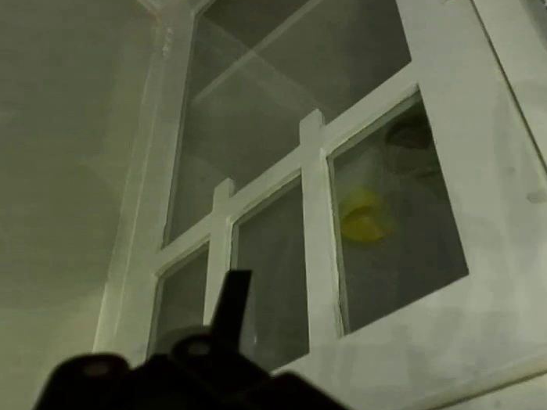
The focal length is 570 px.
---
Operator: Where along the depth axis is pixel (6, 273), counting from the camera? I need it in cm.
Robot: 63.6
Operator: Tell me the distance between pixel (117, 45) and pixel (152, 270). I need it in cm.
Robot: 47.9
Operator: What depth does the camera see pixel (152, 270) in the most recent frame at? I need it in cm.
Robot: 67.3
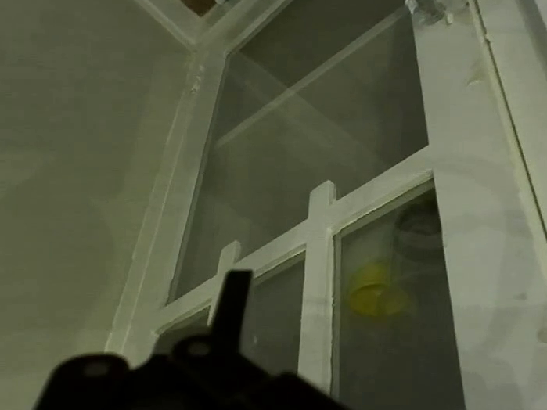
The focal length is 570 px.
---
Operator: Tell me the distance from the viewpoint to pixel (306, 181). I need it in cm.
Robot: 61.8
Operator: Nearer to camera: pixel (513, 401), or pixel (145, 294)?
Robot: pixel (513, 401)
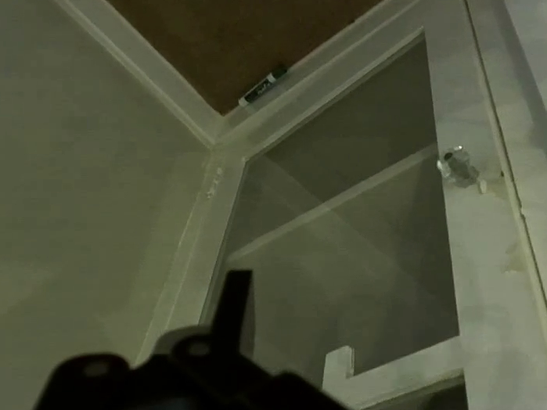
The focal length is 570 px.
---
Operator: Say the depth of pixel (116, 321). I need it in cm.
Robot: 76.8
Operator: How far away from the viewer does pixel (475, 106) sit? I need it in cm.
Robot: 55.6
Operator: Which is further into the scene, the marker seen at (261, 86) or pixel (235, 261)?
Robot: marker seen at (261, 86)
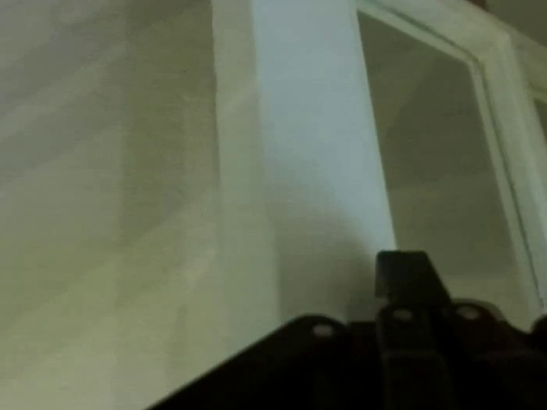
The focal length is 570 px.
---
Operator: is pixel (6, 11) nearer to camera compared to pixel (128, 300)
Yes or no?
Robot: No
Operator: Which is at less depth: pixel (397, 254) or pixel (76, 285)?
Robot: pixel (397, 254)
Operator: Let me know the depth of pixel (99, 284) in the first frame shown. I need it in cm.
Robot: 71.8
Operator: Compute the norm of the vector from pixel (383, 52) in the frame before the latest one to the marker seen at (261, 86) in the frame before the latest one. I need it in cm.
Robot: 30.1
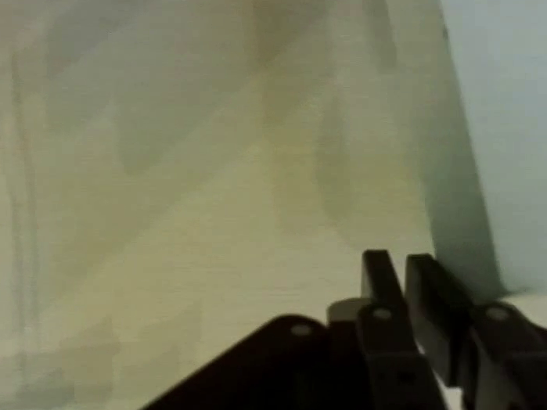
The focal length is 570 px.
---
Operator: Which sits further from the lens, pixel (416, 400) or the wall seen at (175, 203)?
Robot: wall seen at (175, 203)
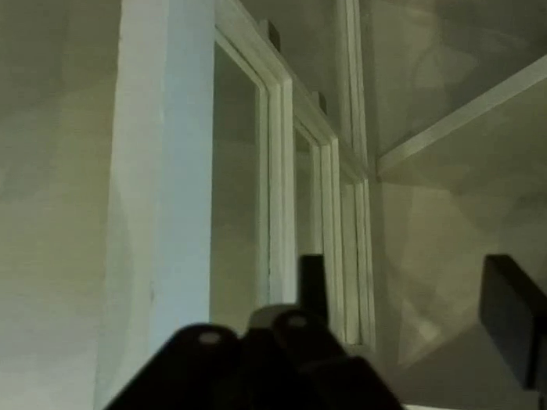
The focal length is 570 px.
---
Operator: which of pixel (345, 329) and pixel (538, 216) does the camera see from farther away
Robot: pixel (538, 216)
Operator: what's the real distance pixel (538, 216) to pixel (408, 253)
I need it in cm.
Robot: 23.8
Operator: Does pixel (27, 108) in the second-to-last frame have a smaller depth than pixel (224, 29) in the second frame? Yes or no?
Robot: Yes
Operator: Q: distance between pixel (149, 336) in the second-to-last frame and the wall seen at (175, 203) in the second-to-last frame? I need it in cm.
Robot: 10.2
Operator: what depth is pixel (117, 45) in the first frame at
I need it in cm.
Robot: 98.4
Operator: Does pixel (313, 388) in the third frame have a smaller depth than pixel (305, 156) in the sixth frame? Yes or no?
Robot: Yes
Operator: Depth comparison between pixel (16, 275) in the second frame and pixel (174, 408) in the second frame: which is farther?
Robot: pixel (16, 275) in the second frame
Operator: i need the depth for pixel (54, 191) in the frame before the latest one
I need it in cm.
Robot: 46.3
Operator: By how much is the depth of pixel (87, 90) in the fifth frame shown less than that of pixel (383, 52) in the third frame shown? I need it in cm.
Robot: 34.1
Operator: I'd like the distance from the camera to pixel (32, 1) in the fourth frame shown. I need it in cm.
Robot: 61.7
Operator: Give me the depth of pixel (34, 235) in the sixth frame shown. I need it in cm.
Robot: 61.3
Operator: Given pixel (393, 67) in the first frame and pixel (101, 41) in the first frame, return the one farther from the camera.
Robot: pixel (101, 41) in the first frame
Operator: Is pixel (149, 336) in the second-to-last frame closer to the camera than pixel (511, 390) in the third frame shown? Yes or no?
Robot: No
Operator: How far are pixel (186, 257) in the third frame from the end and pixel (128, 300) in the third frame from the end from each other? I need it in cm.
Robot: 6.1
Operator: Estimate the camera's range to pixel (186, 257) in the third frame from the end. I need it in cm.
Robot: 51.8
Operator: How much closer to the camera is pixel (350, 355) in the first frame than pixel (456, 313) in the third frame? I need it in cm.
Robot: 6.7
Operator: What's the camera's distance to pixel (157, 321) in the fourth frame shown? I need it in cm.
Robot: 49.6
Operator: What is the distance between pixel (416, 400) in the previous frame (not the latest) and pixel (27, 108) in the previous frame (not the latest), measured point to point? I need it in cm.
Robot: 46.6
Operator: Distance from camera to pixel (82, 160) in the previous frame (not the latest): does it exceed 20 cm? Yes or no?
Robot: Yes
